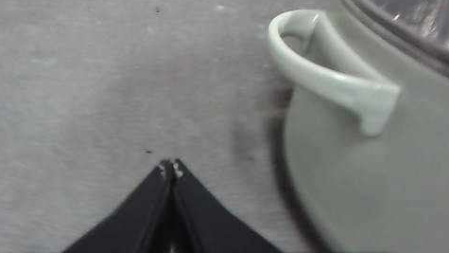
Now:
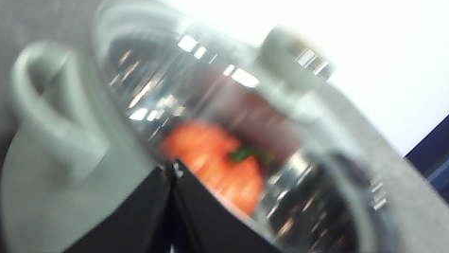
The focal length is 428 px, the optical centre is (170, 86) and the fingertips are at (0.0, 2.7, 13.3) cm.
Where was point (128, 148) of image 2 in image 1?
[433, 74]
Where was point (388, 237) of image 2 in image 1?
out of view
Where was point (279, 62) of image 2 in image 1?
out of view
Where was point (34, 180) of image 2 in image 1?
[322, 146]
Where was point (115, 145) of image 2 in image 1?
[413, 78]
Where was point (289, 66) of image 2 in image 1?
out of view
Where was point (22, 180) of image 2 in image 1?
[308, 149]
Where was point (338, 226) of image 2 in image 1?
out of view
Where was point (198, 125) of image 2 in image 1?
out of view
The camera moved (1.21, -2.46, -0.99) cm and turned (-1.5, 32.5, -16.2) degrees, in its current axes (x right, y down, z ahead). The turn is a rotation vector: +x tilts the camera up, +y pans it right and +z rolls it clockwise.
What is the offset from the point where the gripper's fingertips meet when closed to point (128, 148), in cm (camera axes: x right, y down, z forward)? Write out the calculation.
Match in image 1: (433, 74)
Lens distortion: small
Without the rotation = (433, 74) rotated by (1.5, -32.5, 16.2) degrees = (161, 97)
Shift in y = 97 − 148 = -51 px
Pixels from centre = 97 − 86 = 11 px
Depth = (focal length × move down − pixels from centre × move ahead) ÷ shift = (428 × (-2.46) − 11 × (-0.99)) ÷ (-51) = (-1052.88 − (-10.89)) ÷ (-51) = -1041.99 ÷ (-51) = 20.4 cm
Right of the camera = (x − centre x) × depth ÷ focal length = (128 − 170) × 20.4 ÷ 428 = -2.0 cm
Down from the camera = (y − centre y) × depth ÷ focal length = (148 − 86) × 20.4 ÷ 428 = 3.0 cm
Offset = (right, down, depth) − fingertips = (-2.0, 3.0, 20.4) − (0.0, 2.7, 13.3) = (-2.0, 0.3, 7.1) cm
Between the fingers? no
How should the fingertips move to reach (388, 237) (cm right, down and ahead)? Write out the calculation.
Match in image 1: out of view, so can't triangulate
Depth ≈ 28.7 cm
Right of the camera ≈ 14.5 cm
Down from the camera ≈ 10.0 cm
Offset = (right, down, depth) − fingertips = (14.5, 10.0, 28.7) − (0.0, 2.7, 13.3) = (14.5, 7.3, 15.4) cm
Between the fingers? no
